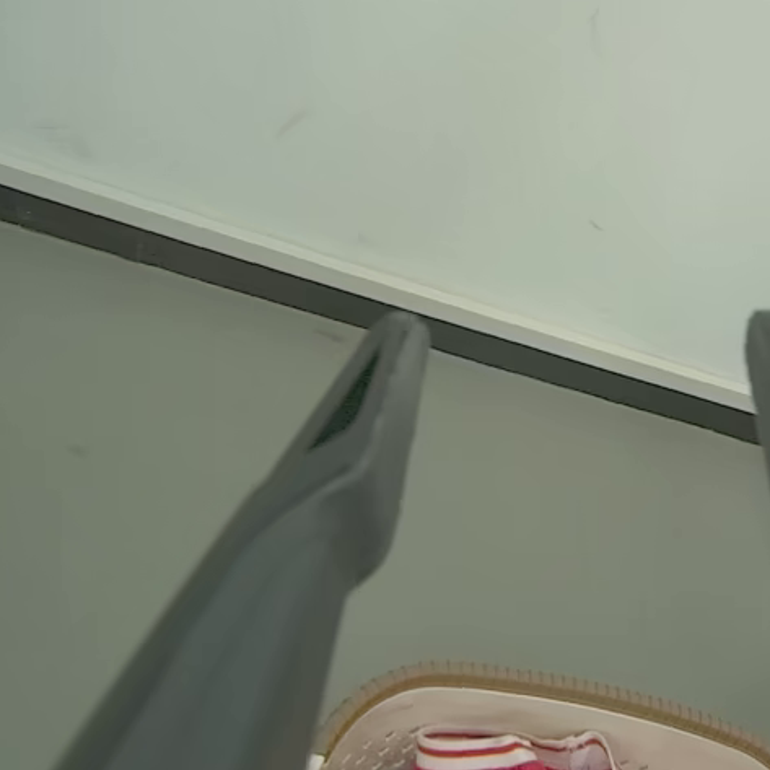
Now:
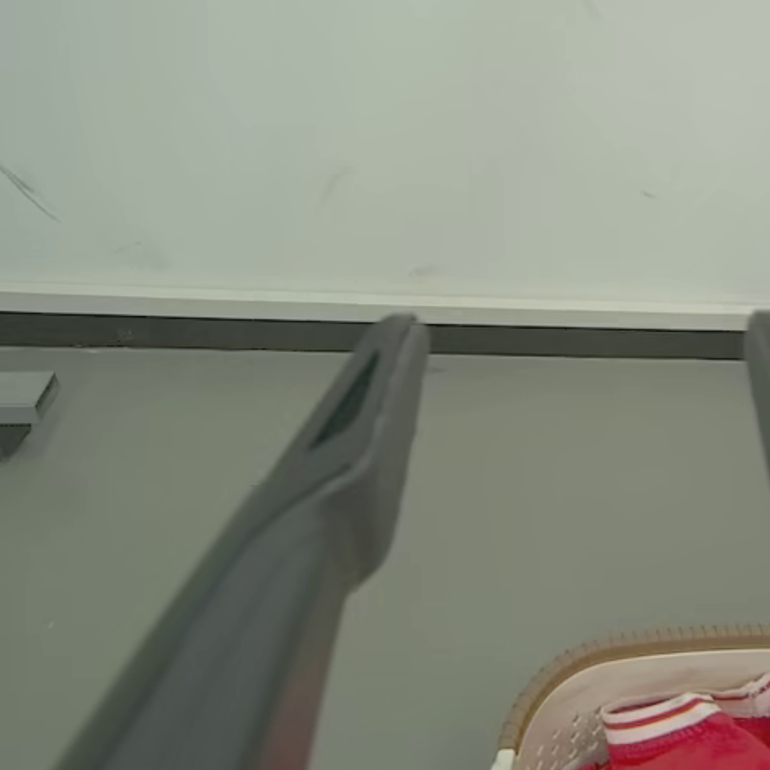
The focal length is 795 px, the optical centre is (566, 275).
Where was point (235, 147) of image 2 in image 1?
[199, 59]
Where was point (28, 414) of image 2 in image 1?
out of view
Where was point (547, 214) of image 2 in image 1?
[495, 219]
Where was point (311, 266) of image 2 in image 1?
[242, 200]
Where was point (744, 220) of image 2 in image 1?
[680, 280]
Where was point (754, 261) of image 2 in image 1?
[677, 320]
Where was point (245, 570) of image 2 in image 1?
on the gripper
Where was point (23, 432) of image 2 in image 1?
out of view
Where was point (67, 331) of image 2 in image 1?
out of view
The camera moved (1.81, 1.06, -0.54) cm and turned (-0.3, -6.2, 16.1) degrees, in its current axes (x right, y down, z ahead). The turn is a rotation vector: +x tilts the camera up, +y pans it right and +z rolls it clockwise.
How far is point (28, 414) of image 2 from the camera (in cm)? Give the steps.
Same point in image 1: out of view, so can't triangulate
Estimated depth ≈ 62.3 cm
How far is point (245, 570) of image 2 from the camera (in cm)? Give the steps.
Same point in image 1: it moves with the camera, so can't triangulate
Estimated depth ≈ 6.8 cm
